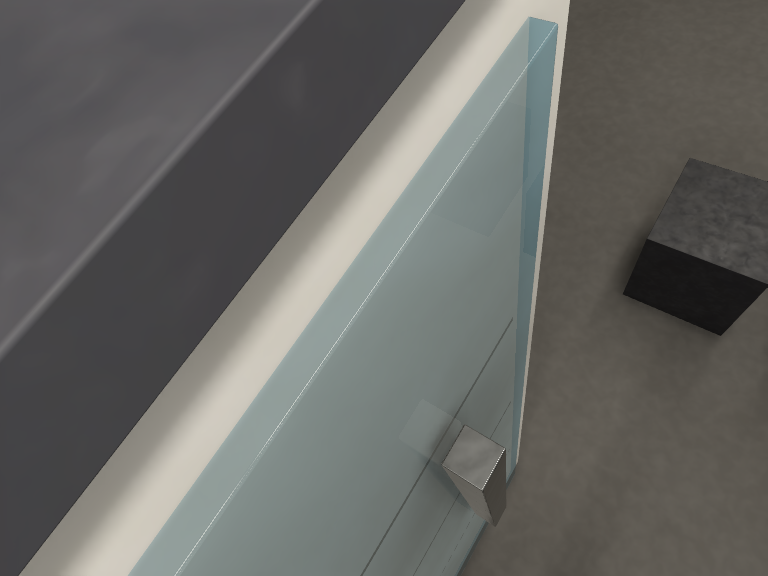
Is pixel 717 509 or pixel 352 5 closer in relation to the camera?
pixel 352 5

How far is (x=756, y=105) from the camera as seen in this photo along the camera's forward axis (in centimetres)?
247.0

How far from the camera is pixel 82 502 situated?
0.171m

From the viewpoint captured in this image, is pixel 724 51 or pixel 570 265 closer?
pixel 570 265

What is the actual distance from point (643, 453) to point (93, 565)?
2.081m

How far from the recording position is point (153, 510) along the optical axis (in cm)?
20.4

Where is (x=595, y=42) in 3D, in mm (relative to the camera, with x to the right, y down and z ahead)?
(1124, -1305, 2841)

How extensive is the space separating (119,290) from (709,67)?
3185 mm

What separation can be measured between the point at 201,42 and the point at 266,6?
0.062 ft

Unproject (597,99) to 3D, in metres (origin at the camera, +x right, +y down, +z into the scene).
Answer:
(1.067, -0.942, 2.671)

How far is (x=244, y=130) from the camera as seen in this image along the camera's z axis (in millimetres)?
133

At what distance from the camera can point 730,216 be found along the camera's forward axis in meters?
1.790

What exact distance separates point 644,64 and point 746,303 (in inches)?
58.88

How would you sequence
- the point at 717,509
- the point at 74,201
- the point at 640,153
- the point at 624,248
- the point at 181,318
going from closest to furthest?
the point at 74,201, the point at 181,318, the point at 717,509, the point at 624,248, the point at 640,153

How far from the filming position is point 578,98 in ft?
8.850

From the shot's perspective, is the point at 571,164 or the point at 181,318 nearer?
the point at 181,318

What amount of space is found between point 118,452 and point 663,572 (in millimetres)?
2070

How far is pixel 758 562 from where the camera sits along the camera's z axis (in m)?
1.716

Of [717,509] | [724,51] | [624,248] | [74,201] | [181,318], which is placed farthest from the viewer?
[724,51]

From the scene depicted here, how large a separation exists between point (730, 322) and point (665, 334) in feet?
0.739

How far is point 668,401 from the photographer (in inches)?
78.08

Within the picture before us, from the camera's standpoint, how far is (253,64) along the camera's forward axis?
12.8 centimetres

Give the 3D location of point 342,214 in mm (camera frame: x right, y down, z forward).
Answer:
(-18, -31, 227)
